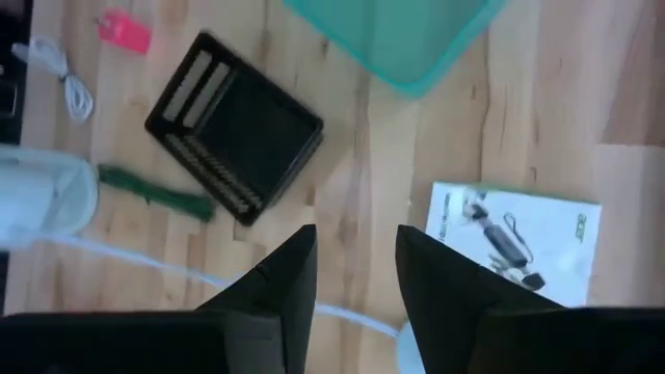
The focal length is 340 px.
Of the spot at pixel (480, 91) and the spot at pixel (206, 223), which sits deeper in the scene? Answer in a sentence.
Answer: For the spot at pixel (480, 91) versus the spot at pixel (206, 223), the deeper object is the spot at pixel (206, 223).
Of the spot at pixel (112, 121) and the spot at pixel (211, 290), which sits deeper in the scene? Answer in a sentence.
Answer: For the spot at pixel (112, 121) versus the spot at pixel (211, 290), the deeper object is the spot at pixel (112, 121).
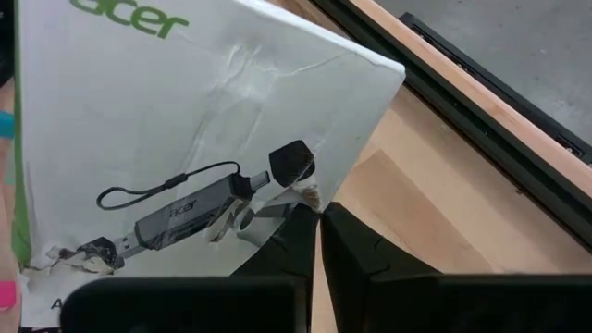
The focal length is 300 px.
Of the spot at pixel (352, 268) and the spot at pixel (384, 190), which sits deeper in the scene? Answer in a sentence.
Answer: For the spot at pixel (352, 268) versus the spot at pixel (384, 190), the deeper object is the spot at pixel (384, 190).
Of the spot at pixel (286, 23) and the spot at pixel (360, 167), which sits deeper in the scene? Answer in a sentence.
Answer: For the spot at pixel (286, 23) versus the spot at pixel (360, 167), the deeper object is the spot at pixel (360, 167).
